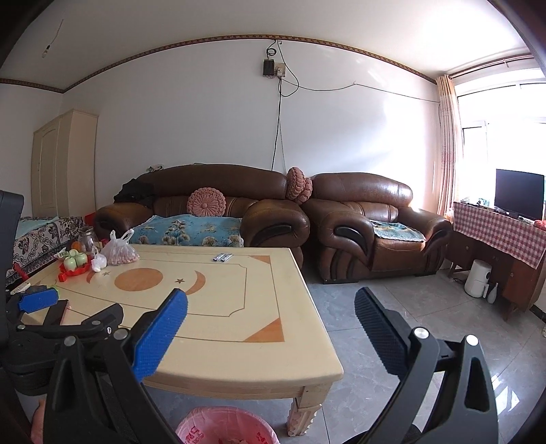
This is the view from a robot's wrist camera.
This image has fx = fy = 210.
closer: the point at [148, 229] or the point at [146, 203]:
the point at [148, 229]
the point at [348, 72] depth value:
1.95 m
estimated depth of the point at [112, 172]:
2.11 m
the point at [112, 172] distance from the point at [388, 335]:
3.05 m
